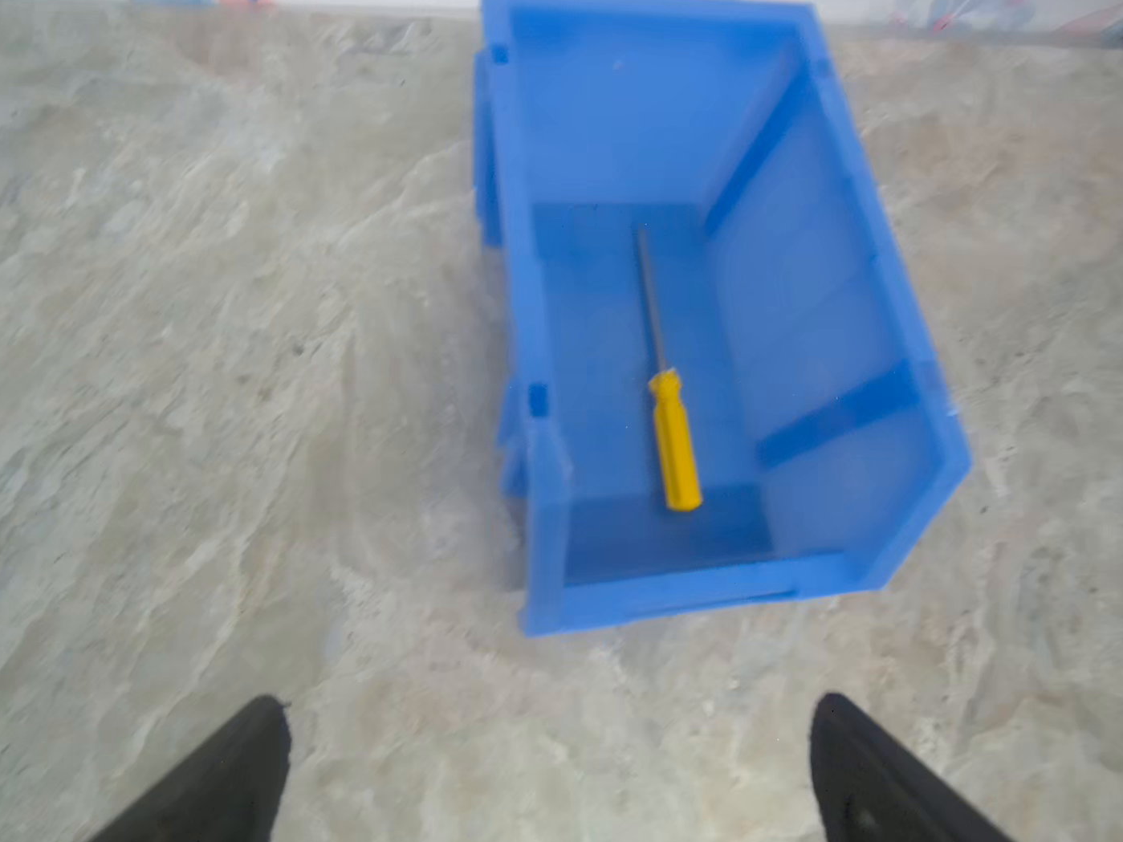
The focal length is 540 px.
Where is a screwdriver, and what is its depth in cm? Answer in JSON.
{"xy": [670, 430], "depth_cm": 28.0}
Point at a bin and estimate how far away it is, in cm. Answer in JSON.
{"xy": [834, 270], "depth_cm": 22.6}
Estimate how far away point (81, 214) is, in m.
0.287
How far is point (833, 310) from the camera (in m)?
0.227
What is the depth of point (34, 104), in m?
0.303
